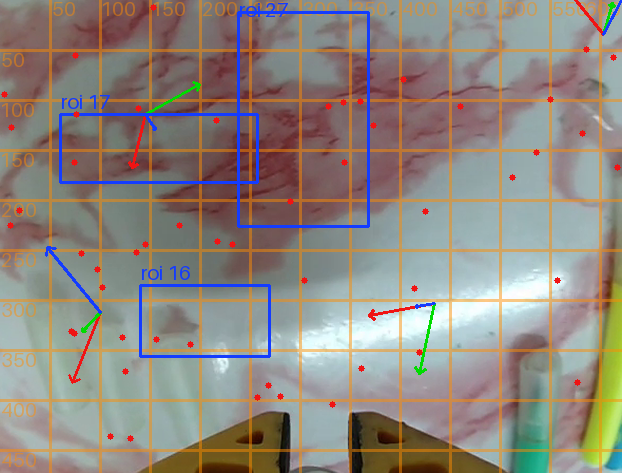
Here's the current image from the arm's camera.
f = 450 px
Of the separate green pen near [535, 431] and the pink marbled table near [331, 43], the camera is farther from the separate green pen.
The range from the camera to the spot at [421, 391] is 5.4 inches.
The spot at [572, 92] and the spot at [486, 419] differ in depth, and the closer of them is the spot at [572, 92].
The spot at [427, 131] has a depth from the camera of 4.3 inches.
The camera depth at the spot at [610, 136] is 4.4 inches.
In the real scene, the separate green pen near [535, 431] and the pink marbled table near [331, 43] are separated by 5.7 inches, point to point.
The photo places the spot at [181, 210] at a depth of 4.5 inches.
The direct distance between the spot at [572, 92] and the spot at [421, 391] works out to 4.1 inches.
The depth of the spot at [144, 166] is 4.3 inches.
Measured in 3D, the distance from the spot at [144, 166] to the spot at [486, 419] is 5.6 inches.
